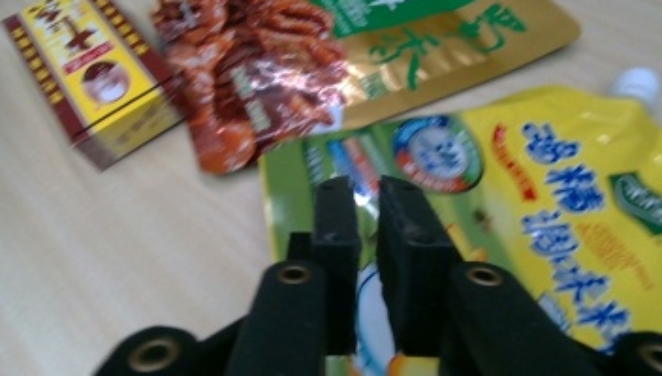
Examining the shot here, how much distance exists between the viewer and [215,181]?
0.655 ft

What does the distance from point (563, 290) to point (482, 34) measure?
157mm

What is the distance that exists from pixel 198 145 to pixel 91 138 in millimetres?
48

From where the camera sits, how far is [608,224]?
17.0 centimetres

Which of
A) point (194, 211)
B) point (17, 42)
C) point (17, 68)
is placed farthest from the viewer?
point (17, 68)

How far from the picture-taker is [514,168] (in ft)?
0.600

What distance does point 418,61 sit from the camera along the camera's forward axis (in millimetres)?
232

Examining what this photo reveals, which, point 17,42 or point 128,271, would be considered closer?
point 128,271

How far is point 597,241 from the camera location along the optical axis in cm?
16.6

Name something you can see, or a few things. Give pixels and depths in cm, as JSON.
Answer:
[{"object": "green-and-gold sachet", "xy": [412, 10], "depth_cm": 25.2}, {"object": "red foil snack packet", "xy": [249, 74], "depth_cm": 22.4}, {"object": "small yellow-and-maroon cardboard box", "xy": [94, 66], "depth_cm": 20.6}, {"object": "glossy yellow-and-green spouted pouch", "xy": [574, 207], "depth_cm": 17.3}]

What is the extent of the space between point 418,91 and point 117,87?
0.156 metres

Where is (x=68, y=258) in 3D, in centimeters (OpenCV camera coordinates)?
(-11.8, 3.2, 18.1)

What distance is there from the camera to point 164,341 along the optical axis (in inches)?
2.28

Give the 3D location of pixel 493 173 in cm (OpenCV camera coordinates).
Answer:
(7.1, -0.6, 18.0)

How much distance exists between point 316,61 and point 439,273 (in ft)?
0.589

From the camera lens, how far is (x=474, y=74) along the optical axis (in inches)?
9.06

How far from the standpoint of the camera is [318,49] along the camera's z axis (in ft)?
0.759

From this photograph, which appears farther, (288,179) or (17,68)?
(17,68)
